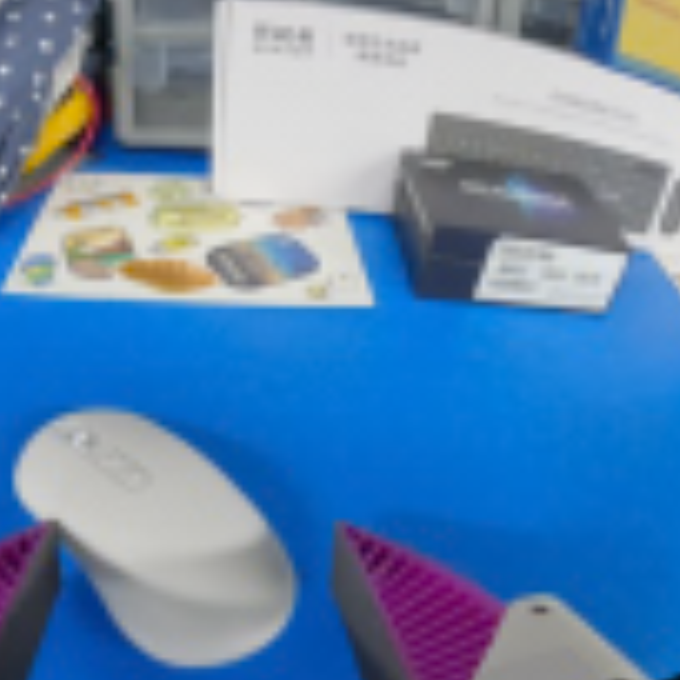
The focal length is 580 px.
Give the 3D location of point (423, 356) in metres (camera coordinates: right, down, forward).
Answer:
(0.045, 0.009, 0.306)

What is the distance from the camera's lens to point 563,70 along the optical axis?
0.35 m

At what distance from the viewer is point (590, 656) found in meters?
0.09

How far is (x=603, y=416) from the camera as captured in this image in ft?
0.97

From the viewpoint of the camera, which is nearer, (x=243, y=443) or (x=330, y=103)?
(x=243, y=443)

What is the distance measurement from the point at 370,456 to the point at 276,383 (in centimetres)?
5.7

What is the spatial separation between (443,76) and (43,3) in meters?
0.27

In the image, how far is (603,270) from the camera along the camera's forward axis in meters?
0.34

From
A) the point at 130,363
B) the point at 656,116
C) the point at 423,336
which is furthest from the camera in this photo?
the point at 656,116

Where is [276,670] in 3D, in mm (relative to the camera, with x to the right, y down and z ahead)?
(-15, 112, 175)

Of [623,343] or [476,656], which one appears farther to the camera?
[623,343]

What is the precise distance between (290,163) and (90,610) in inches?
11.61

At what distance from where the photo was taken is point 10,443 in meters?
0.22

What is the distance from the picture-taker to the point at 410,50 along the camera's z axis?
331 millimetres

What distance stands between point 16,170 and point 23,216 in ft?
0.12

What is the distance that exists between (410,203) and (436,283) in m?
0.06

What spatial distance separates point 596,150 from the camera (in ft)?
1.26

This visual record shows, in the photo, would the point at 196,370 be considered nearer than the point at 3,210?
Yes

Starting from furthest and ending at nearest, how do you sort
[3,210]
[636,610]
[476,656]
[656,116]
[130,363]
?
1. [656,116]
2. [3,210]
3. [130,363]
4. [636,610]
5. [476,656]

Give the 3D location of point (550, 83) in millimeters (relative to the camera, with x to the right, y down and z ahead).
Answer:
(153, -166, 352)

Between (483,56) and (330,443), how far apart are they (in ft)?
0.85

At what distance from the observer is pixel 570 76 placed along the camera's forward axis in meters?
0.35

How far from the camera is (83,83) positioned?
0.36 metres
